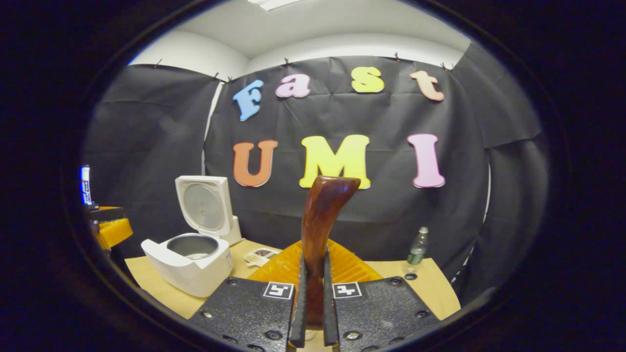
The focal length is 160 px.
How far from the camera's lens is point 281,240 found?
2.707 ft

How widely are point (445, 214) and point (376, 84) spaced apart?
3.029 ft

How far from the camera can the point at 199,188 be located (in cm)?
43.9

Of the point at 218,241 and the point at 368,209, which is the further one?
the point at 368,209

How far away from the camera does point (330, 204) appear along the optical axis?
0.093m

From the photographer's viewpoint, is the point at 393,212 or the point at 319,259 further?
the point at 393,212

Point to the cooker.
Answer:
(188, 259)

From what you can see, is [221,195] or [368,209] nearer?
[221,195]

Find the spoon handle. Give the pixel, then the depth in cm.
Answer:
(323,215), 9.4 cm

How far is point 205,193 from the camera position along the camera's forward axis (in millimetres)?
442

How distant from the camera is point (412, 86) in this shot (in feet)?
2.173

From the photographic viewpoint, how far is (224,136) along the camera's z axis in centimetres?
90.3

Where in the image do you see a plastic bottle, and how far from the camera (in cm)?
(416,246), 43.3 cm

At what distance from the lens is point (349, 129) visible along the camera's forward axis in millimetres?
784

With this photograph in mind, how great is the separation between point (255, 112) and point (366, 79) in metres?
0.747

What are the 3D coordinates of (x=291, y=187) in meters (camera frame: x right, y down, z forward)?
(-0.121, 0.052, 0.836)

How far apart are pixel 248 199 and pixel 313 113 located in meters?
0.682

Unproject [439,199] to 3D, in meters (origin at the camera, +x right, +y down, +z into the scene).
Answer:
(0.627, 0.116, 0.584)

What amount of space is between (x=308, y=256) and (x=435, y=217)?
0.794 meters

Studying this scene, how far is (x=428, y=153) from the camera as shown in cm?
61.9
